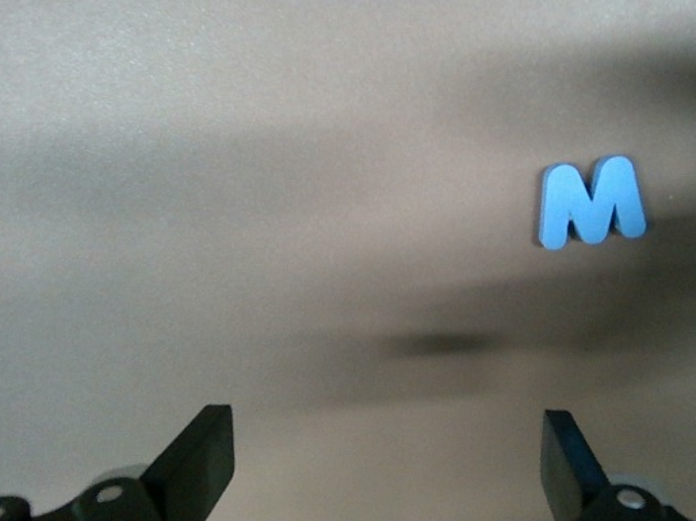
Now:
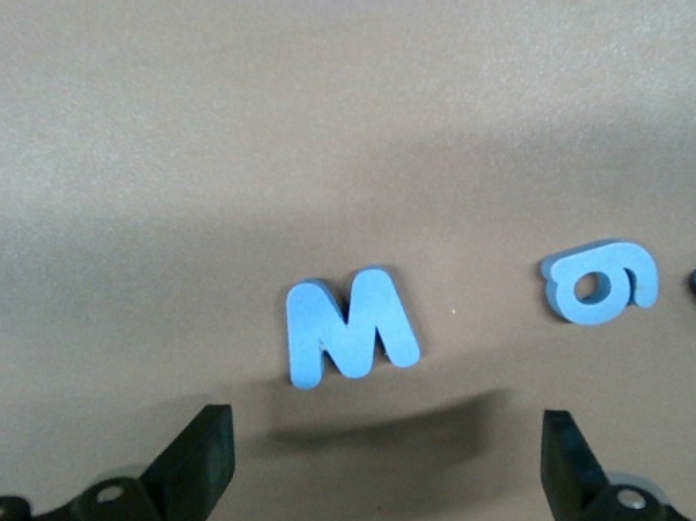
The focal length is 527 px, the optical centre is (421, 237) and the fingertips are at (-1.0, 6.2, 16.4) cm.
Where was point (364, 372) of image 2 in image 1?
[600, 240]
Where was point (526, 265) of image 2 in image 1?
out of view
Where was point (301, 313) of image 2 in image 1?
[558, 188]
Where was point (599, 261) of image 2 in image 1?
out of view
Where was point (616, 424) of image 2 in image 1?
out of view
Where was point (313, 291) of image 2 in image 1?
[570, 171]
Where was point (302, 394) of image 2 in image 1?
[545, 254]
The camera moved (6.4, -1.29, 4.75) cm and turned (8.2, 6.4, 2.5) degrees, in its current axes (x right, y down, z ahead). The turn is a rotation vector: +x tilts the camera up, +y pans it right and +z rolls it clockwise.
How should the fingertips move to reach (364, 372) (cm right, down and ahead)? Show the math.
In image 1: (600, 240)
Lens distortion: small
Without the rotation = (600, 240) rotated by (-8.2, -6.4, -2.5) degrees = (539, 308)
Parallax in x = 539 − 364 = 175 px
Pixels from centre = 539 − 421 = 118 px
Depth = (focal length × move right − pixels from centre × move ahead) ÷ parallax = (527 × 6.4 − 118 × 4.75) ÷ 175 = (3372.8 − 560.5) ÷ 175 = 2812.3 ÷ 175 = 16.1 cm
Right of the camera = (x − centre x) × depth ÷ focal length = (364 − 421) × 16.1 ÷ 527 = -1.7 cm
Down from the camera = (y − centre y) × depth ÷ focal length = (372 − 237) × 16.1 ÷ 527 = 4.1 cm
From the fingertips = (right, down, depth) − fingertips = (-1.7, 4.1, 16.1) − (-1.0, 6.2, 16.4) = (-0.7, -2.1, -0.3) cm
Between the fingers? no
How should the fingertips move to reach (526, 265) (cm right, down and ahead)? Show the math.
In image 1: out of view, so can't triangulate
Estimated depth ≈ 16.3 cm
Right of the camera = (x − centre x) × depth ÷ focal length = (526 − 421) × 16.3 ÷ 527 = 3.2 cm
Down from the camera = (y − centre y) × depth ÷ focal length = (265 − 237) × 16.3 ÷ 527 = 0.9 cm
From the fingertips = (right, down, depth) − fingertips = (3.2, 0.9, 16.3) − (-1.0, 6.2, 16.4) = (4.2, -5.3, -0.1) cm
Between the fingers? no
